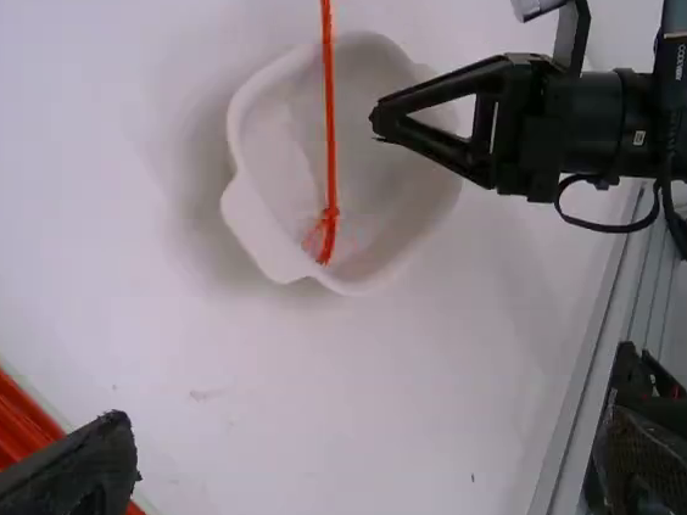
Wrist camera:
Depth difference? the point at x=571, y=408 vs. the white bowl seen at x=239, y=196. Tell me briefly.
Looks like 228 mm.
Now find how far the point at x=251, y=94 is from the white bowl seen at x=239, y=196. Tell me briefly.
Straight line: 64 mm.
Distance from camera to the point at x=373, y=403 minus distance to the point at x=55, y=412: what is it? Answer in a sentence.
It's 112 mm farther away.
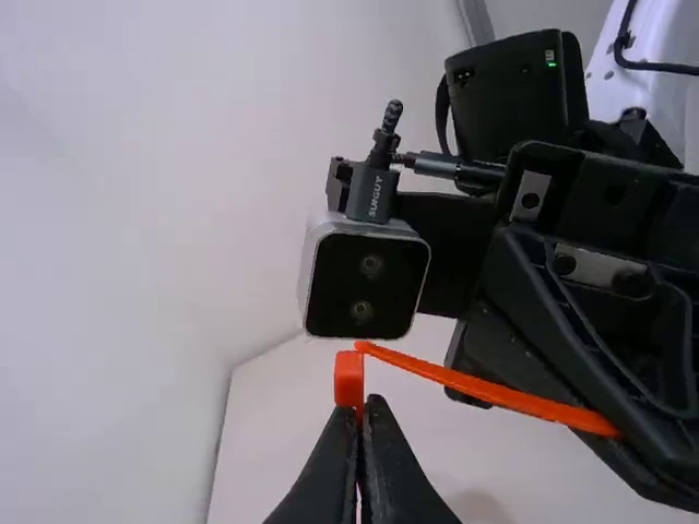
Depth difference? the point at x=252, y=123 vs. the strap seen at x=481, y=390. Tell me briefly.
Looks like 732 mm.
Now find how far the point at x=194, y=405 is from the point at x=442, y=92. Tell me briefly.
Straight line: 762 mm.
Distance from camera to the point at x=442, y=92 minus distance to the point at x=627, y=392: what is it? Answer in a sentence.
It's 144 mm farther away.
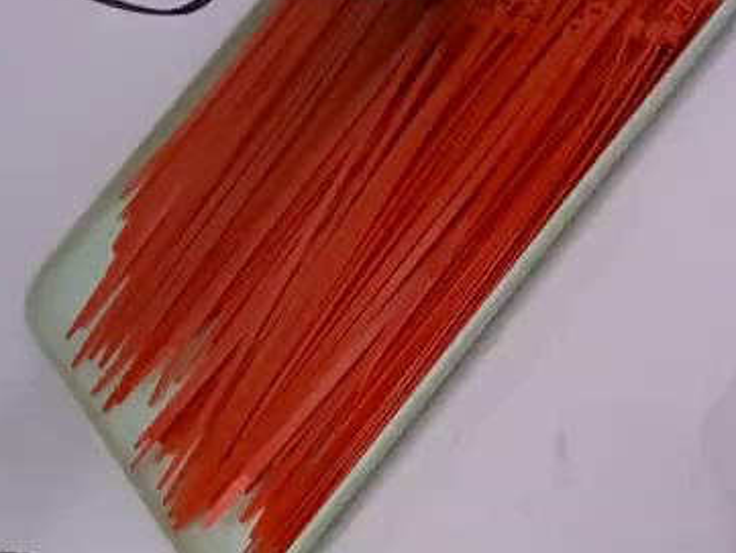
Depth difference? the point at x=129, y=329 vs. the point at x=290, y=525. Tell me briefly.
Looks like 108 mm.
Now find how far the point at x=290, y=525 is from the pale tray seen at x=72, y=280. Tell me briefly.
Straight line: 224 mm.
Distance from camera to the point at x=51, y=286 minus distance to the point at x=368, y=237: what is it? Answer in a sentence.
It's 117 mm farther away.
